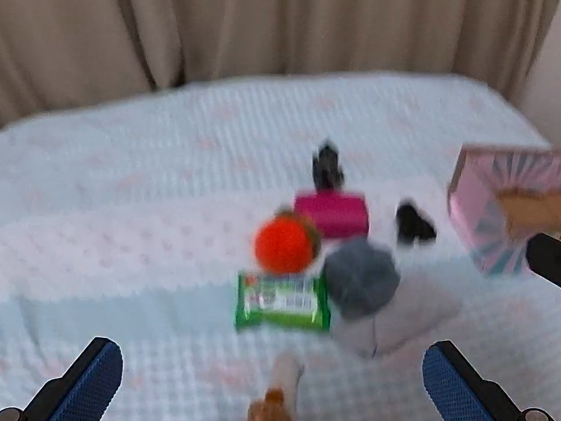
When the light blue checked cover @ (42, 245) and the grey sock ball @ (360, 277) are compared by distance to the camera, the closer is the grey sock ball.
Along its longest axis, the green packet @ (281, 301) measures 11 cm.
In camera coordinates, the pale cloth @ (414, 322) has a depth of 45 cm.
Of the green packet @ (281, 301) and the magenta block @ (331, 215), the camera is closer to the green packet.
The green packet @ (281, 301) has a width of 6 cm.
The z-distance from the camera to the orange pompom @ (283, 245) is 45 cm.
